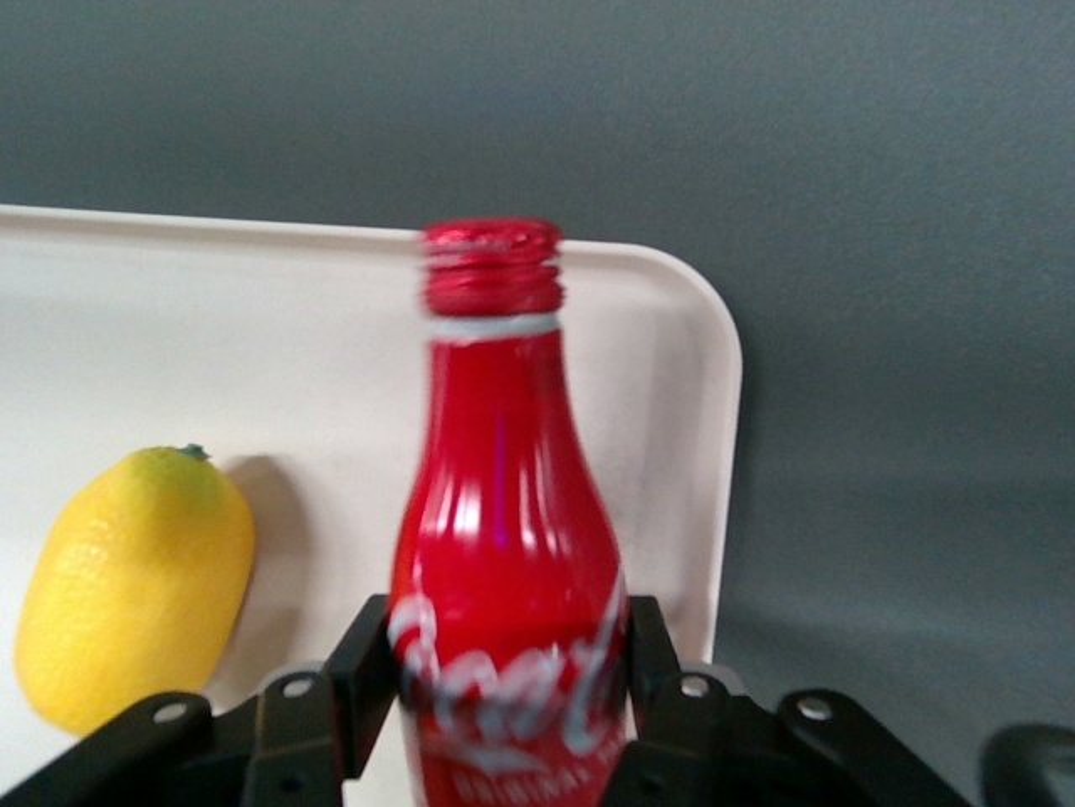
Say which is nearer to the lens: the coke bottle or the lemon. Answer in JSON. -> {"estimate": "coke bottle"}
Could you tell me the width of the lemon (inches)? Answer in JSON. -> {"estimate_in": 2.1}
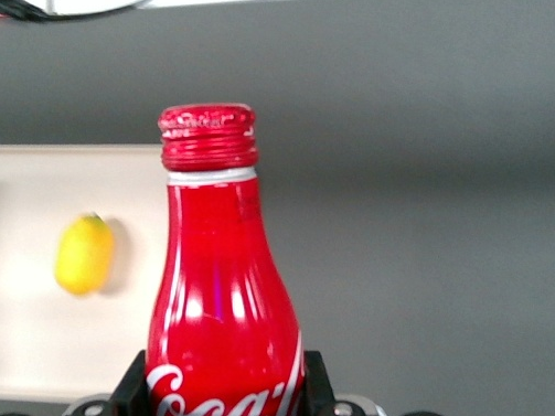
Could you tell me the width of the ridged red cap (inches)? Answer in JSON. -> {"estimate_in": 0.7}
